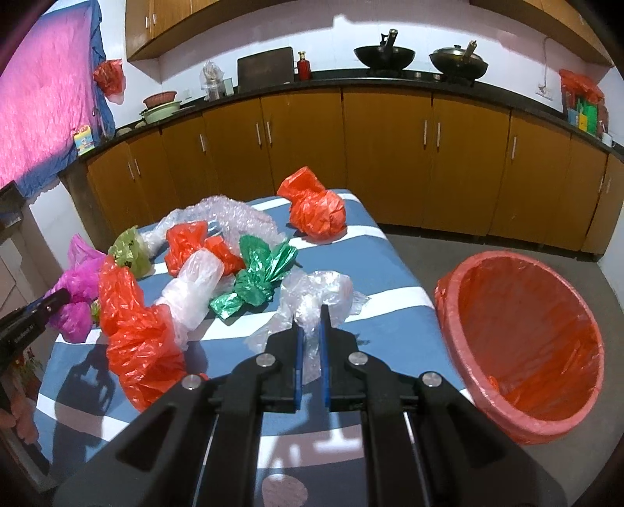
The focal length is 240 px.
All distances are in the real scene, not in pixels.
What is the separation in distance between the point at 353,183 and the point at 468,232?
63.7cm

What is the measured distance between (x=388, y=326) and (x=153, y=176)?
1.54 metres

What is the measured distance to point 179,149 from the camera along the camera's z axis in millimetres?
1212

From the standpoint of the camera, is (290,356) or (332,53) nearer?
(290,356)

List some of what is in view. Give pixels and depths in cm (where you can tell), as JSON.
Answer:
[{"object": "green bag", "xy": [257, 281], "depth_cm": 25.6}, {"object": "red liner", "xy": [523, 343]}, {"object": "whitish bag", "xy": [195, 289], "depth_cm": 22.5}, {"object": "clear plastic bag", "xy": [324, 293]}]

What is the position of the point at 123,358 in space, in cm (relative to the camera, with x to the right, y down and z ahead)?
(-13.9, 7.7, 12.4)

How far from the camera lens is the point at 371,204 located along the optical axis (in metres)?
1.11

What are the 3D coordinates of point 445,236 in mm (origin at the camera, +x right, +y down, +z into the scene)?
(714, -94, 1132)

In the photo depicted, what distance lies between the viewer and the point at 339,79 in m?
0.78

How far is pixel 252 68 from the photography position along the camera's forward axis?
48.64 inches

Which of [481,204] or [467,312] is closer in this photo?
[467,312]

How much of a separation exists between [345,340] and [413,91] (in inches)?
40.11

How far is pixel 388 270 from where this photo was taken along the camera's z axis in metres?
0.28

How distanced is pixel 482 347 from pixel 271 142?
1134 millimetres

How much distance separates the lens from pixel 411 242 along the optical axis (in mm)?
1131

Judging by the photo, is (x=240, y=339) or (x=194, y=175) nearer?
(x=240, y=339)

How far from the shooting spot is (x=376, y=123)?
2.848 feet

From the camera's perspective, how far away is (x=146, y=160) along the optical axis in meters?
1.13
